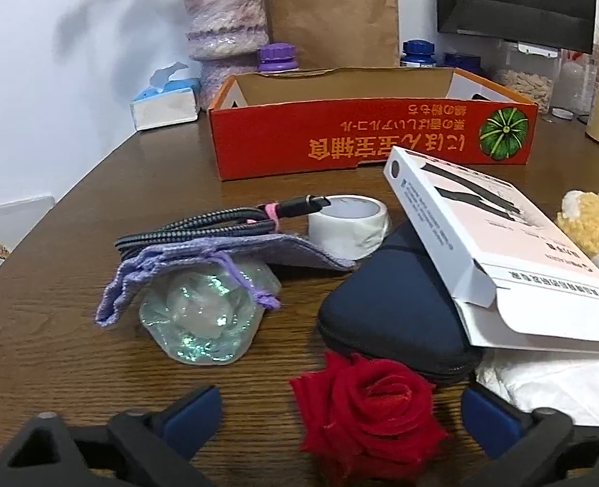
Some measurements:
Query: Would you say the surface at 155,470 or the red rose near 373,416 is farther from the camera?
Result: the red rose near 373,416
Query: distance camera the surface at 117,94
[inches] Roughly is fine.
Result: approximately 29 inches
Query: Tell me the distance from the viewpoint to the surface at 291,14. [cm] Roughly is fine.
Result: approximately 60 centimeters
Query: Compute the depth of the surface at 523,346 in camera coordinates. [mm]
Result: approximately 139 millimeters
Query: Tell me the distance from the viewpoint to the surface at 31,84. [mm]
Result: approximately 719 millimeters
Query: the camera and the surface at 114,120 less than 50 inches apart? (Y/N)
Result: Y
